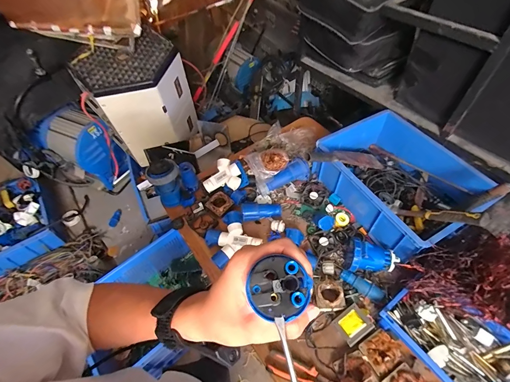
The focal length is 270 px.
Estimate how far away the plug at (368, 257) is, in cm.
84.4
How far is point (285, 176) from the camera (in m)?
0.994
